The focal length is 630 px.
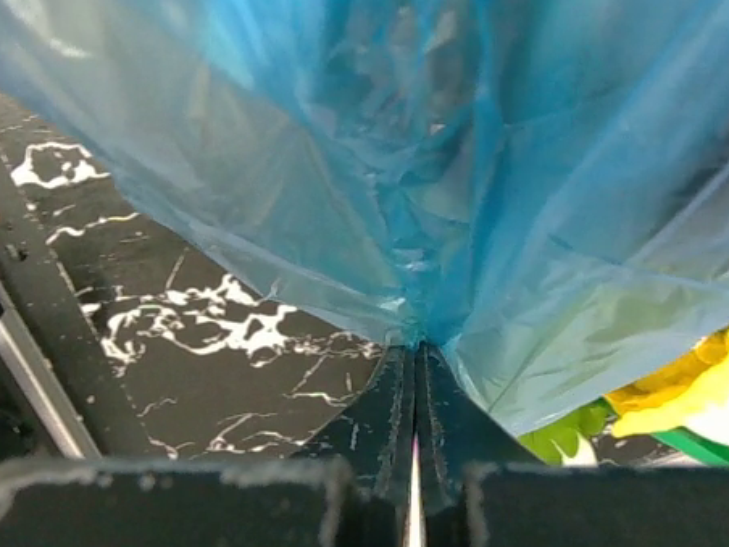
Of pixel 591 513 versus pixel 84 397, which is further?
pixel 84 397

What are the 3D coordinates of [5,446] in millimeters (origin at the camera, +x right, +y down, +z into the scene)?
(-206, 99, 381)

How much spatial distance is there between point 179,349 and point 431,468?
1.176 feet

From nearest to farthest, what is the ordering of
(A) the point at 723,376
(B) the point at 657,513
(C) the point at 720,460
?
(B) the point at 657,513 < (A) the point at 723,376 < (C) the point at 720,460

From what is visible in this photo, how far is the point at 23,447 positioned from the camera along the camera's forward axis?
0.399 metres

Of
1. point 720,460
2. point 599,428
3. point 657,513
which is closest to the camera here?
point 657,513

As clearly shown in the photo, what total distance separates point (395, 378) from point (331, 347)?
319 mm

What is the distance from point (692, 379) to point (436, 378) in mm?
303

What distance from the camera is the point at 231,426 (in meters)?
0.448

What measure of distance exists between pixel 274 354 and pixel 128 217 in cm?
12.7

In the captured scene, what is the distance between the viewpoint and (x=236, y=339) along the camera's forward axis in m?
0.416

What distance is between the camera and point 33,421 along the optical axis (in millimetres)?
410

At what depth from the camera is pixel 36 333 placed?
40.0 centimetres

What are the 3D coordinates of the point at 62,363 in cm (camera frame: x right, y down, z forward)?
(-18.7, 5.6, 41.0)

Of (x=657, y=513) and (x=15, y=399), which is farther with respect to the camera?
(x=15, y=399)

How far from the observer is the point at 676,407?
36.1cm

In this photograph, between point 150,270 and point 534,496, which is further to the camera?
point 150,270

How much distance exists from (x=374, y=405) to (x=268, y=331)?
323 millimetres

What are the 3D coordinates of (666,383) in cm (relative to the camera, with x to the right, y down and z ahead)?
(18.7, 6.8, 37.5)

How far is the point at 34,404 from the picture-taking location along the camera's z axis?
41.0 centimetres

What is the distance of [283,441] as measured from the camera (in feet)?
1.515

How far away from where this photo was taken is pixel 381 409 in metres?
0.099

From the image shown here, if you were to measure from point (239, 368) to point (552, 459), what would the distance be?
8.30 inches
